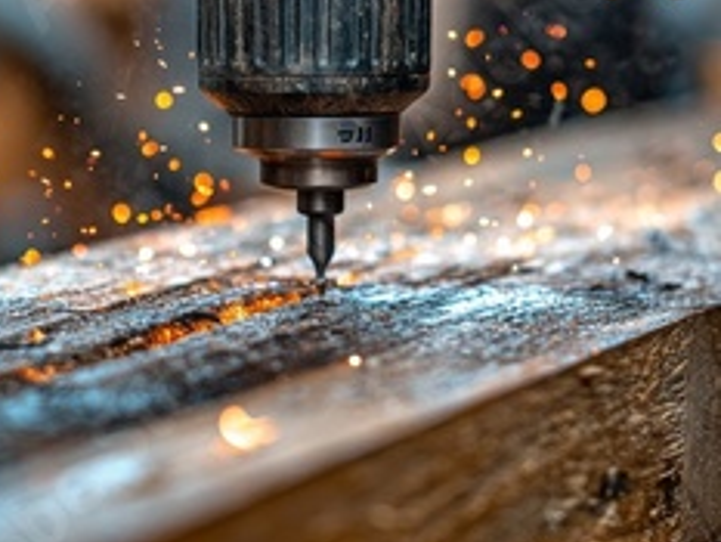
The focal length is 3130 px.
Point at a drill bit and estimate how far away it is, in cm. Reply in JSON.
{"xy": [320, 227], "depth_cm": 67.2}
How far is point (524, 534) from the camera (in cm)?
56.7
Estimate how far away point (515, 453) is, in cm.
56.7
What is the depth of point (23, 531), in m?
0.494
